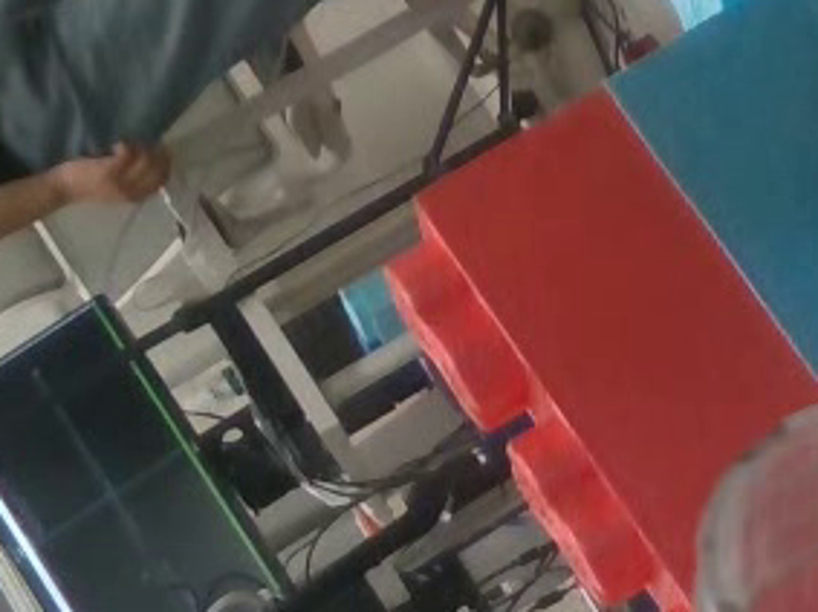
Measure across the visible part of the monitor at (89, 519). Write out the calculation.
Actual span ≈ 27.2 cm
Edges: (17, 566), (197, 451)
Span in pixels = √((197 − 17)² + (566 − 451)²) = 214 px
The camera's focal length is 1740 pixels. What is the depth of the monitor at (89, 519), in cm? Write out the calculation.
Depth = focal length × actual span / span in pixels = 1740 × 27.2 / 214 = 221.2 cm
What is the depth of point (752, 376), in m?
1.034
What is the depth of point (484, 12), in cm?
244.7
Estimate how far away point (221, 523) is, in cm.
234.9
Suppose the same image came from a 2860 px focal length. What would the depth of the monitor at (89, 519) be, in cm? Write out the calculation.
Depth = focal length × actual span / span in pixels = 2860 × 27.2 / 214 = 363.5 cm
